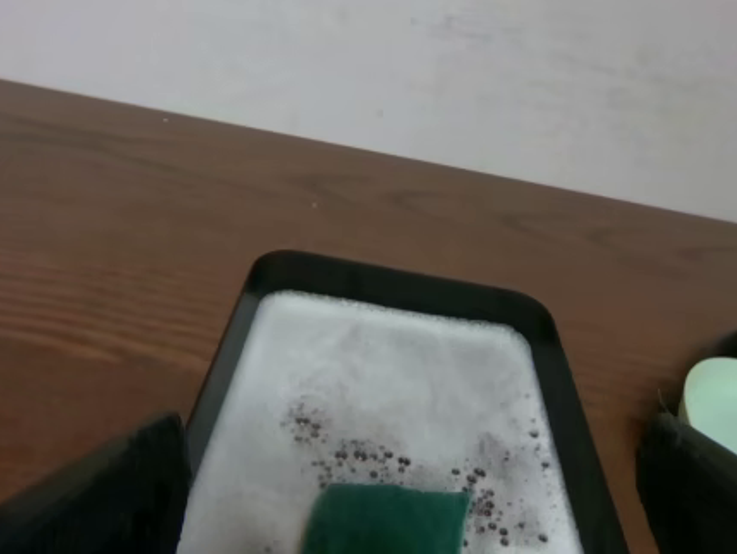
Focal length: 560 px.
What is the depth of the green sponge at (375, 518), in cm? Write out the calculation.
True span ≈ 6.4 cm
Endpoints: (311, 518), (464, 518)
Span in the image = 464 − 311 = 153 px
Distance = focal length × true span / span in the image = 560 × 6.4 / 153 = 23.4 cm
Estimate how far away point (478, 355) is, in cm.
34.8
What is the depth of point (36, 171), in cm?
42.0
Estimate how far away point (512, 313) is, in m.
0.360
